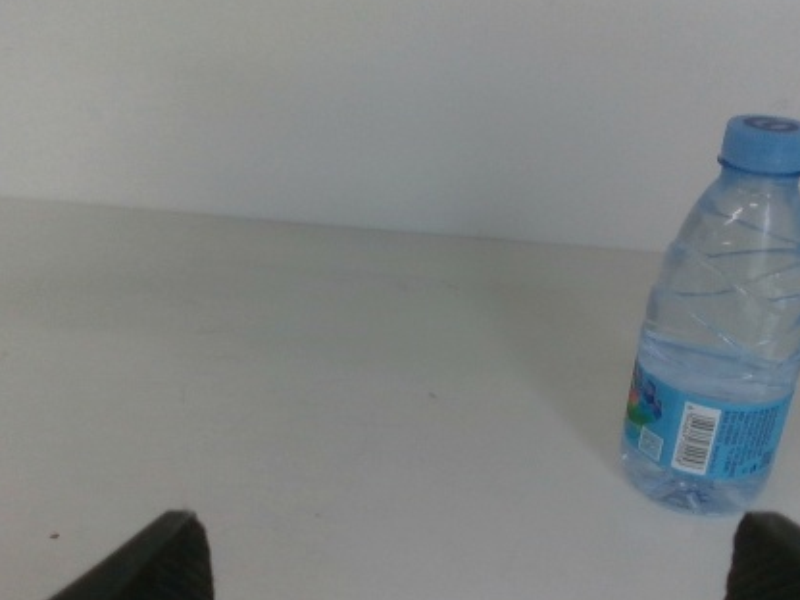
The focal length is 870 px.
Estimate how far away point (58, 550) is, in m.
0.343
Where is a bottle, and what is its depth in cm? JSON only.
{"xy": [729, 304], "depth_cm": 34.3}
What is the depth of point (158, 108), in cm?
62.4
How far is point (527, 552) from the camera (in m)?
0.360
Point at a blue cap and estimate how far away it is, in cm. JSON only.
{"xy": [768, 141], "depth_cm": 31.5}
